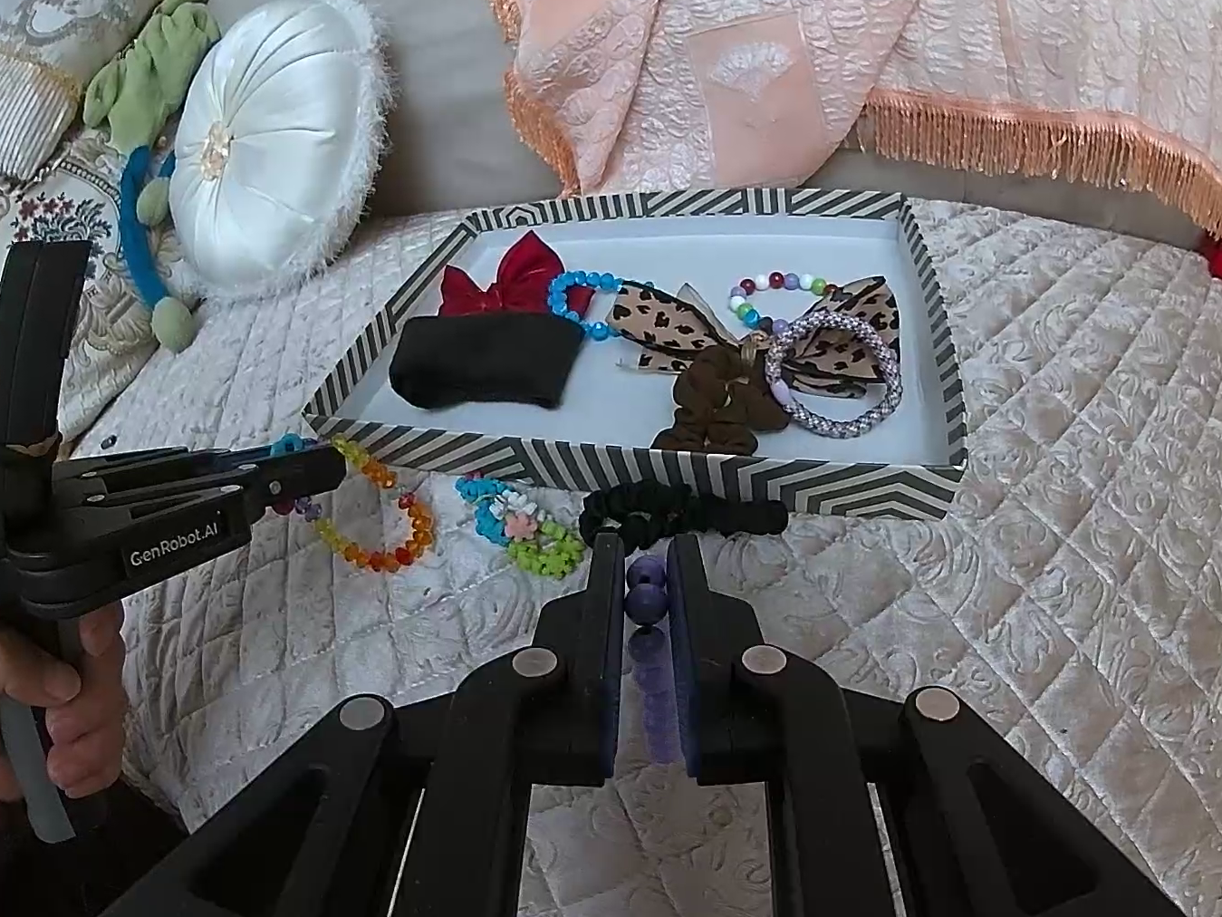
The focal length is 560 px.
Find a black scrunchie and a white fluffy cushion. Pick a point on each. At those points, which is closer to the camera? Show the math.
Black scrunchie: pixel (645, 513), depth: about 22.2 cm
White fluffy cushion: pixel (277, 145), depth: about 43.6 cm
Compare the depths: 22.2 < 43.6
Closer: black scrunchie
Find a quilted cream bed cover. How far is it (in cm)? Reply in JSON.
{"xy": [1103, 477], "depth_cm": 18.9}
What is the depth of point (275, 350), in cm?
43.1
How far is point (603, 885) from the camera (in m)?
0.13
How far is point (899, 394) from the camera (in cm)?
22.7
